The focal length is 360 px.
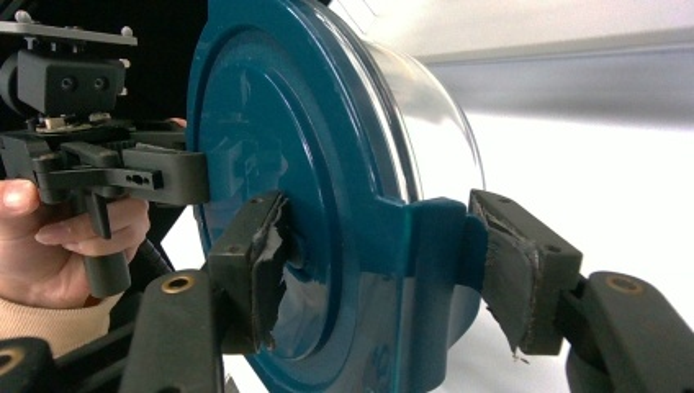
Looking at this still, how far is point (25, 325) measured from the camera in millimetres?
244

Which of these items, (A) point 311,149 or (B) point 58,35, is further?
(B) point 58,35

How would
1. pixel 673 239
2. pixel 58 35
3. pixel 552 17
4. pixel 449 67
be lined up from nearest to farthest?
pixel 673 239, pixel 58 35, pixel 552 17, pixel 449 67

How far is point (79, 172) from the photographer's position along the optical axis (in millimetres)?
151

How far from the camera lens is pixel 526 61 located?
0.775 ft

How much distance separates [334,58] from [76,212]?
8.39 inches

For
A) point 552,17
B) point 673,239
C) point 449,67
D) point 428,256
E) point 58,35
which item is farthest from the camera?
point 449,67

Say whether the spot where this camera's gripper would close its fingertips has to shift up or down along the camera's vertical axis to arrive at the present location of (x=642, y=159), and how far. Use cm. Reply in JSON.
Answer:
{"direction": "up", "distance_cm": 2.3}

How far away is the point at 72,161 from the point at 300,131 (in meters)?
0.143

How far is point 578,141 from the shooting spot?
18.7 centimetres

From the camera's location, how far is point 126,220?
0.224 m

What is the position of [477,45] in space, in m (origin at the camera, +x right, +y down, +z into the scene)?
(0.094, -0.109, 0.255)

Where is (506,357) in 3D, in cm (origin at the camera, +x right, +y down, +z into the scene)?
(7.2, 7.3, 16.0)

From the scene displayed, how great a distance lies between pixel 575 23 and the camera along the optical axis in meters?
0.209

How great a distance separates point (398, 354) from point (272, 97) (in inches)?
2.76

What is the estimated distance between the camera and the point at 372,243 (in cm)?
7.3

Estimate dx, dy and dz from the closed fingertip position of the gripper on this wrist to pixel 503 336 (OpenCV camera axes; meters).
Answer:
(0.064, 0.059, 0.052)

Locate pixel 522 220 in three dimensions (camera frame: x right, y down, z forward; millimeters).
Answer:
(39, 5, 77)

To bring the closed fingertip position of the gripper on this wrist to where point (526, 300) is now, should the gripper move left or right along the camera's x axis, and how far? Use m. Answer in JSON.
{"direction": "right", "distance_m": 0.025}

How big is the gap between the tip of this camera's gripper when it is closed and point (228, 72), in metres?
0.070

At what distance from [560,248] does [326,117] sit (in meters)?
0.052

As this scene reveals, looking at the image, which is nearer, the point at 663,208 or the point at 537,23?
the point at 663,208

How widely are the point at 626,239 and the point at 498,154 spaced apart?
8.2 cm

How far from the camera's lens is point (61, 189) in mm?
154

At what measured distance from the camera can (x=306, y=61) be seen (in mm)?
78

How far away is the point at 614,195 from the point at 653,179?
0.016 m

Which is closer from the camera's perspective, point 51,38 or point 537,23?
point 51,38
